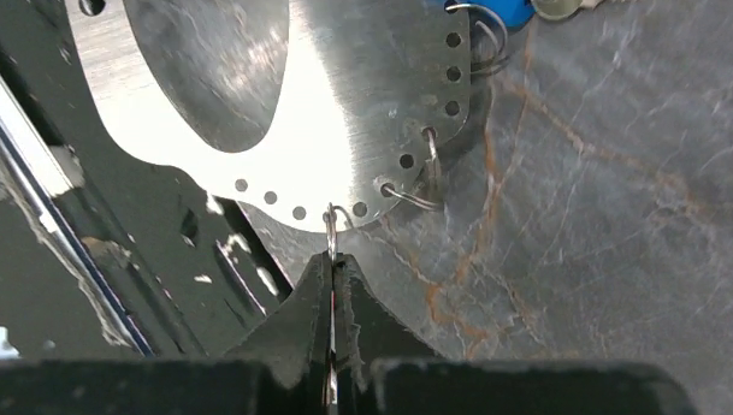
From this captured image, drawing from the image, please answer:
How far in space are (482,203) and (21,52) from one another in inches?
6.90

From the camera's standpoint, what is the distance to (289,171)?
0.166 m

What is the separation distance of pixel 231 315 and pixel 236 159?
0.060m

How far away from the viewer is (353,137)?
16.0 centimetres

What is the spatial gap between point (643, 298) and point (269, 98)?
13.6 centimetres

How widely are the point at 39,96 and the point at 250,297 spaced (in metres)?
0.109

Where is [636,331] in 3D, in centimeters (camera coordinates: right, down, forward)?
(8.5, 3.9, 16.8)

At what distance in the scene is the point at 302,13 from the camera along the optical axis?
155 millimetres

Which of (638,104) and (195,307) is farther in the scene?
(195,307)

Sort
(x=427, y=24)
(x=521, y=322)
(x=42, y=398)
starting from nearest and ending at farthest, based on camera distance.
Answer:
(x=42, y=398), (x=427, y=24), (x=521, y=322)

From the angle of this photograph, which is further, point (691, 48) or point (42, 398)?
point (691, 48)

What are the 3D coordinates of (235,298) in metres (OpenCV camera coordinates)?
(-0.048, 0.034, 0.189)

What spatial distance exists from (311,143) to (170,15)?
0.069m

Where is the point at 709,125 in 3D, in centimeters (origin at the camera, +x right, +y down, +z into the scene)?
(9.9, -2.4, 15.5)

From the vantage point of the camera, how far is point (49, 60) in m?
0.184

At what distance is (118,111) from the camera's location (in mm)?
172

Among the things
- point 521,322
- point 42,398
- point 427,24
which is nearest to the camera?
point 42,398

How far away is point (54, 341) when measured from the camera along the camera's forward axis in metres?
0.202

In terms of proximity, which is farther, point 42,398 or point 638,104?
point 638,104

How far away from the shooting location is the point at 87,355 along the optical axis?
20.1 cm

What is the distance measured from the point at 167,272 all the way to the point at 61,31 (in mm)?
96

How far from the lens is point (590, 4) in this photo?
0.504 ft

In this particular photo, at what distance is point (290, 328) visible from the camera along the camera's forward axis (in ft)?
0.299
